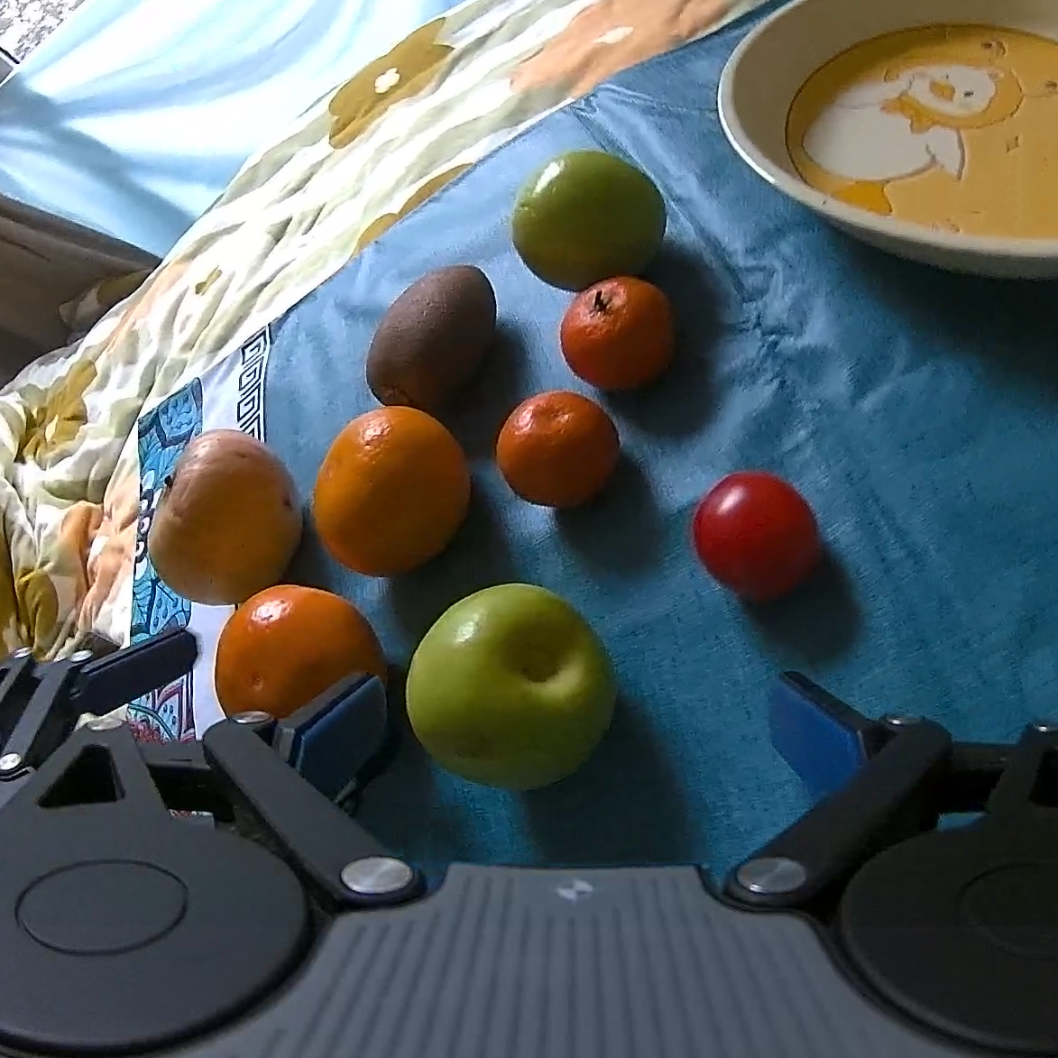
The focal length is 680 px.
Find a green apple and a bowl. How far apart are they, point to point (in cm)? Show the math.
Green apple: at (510, 676), depth ≈ 15.6 cm
Bowl: at (980, 119), depth ≈ 19.2 cm
Offset in the image plane ≈ 26.1 cm
Depth offset = 19.2 - 15.6 = 3.6 cm
Total distance = √(offset in the image plane² + depth offset²) = √(26.1² + 3.6²) = 26.3 cm
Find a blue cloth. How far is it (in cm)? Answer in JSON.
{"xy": [1041, 477], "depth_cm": 14.9}
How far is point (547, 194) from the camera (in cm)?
21.9
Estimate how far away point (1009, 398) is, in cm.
16.0
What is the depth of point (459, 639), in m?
0.161
